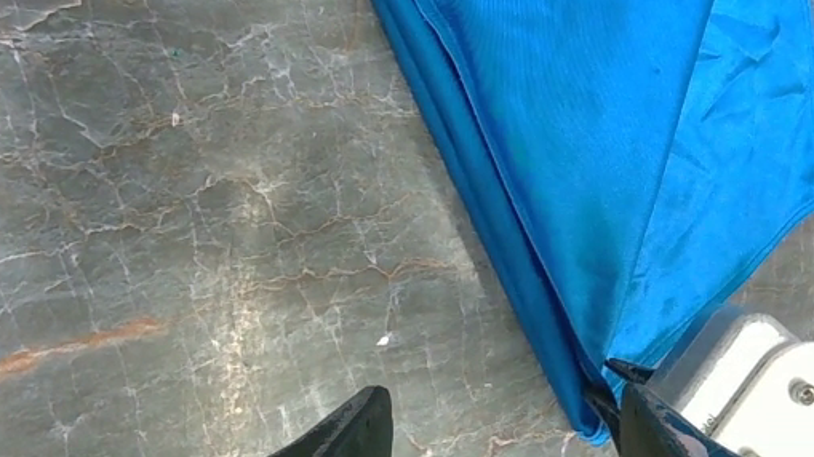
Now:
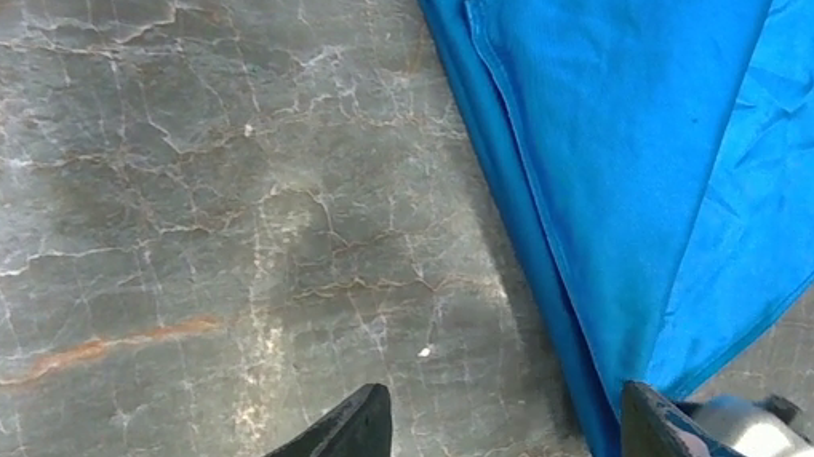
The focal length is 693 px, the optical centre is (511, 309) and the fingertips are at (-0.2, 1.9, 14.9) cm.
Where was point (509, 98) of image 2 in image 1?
[458, 60]
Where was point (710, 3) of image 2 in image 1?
out of view
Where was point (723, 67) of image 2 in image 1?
[684, 13]
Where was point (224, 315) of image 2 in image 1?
[165, 316]
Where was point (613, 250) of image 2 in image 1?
[576, 208]
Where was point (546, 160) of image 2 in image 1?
[502, 123]
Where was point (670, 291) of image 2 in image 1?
[640, 251]
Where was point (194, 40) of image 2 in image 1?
[106, 24]
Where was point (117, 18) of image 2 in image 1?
[15, 3]
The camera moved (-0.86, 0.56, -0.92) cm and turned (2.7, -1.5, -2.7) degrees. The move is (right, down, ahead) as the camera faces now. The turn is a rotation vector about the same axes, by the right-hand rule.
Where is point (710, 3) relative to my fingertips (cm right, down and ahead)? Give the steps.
Same point in image 1: out of view, so can't triangulate
Estimated depth ≈ 30.1 cm
Right of the camera = (x - centre x) · depth / focal length = (710 - 511) · 30.1 / 693 = 8.6 cm
Down from the camera = (y - centre y) · depth / focal length = (3 - 309) · 30.1 / 693 = -13.3 cm
Offset = (right, down, depth) - fingertips = (8.6, -13.3, 30.1) - (-0.2, 1.9, 14.9) = (8.8, -15.2, 15.2) cm
Between the fingers? no
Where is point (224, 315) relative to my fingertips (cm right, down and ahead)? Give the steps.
Same point in image 1: (165, 316)
Lens distortion: small
Without the rotation = (165, 316) rotated by (-2.7, 1.5, 2.7) degrees = (186, 333)
Parallax in x = 186 - 224 = -38 px
Pixels from centre = 186 - 511 = -325 px
Depth = (focal length · move right - pixels from centre · move ahead) / parallax = (693 · (-0.86) - (-325) · (-0.92)) / (-38) = (-595.98 - 299) / (-38) = -894.98 / (-38) = 23.6 cm
Right of the camera = (x - centre x) · depth / focal length = (224 - 511) · 23.6 / 693 = -9.8 cm
Down from the camera = (y - centre y) · depth / focal length = (315 - 309) · 23.6 / 693 = 0.2 cm
Offset = (right, down, depth) - fingertips = (-9.8, 0.2, 23.6) - (-0.2, 1.9, 14.9) = (-9.6, -1.7, 8.7) cm
Between the fingers? no
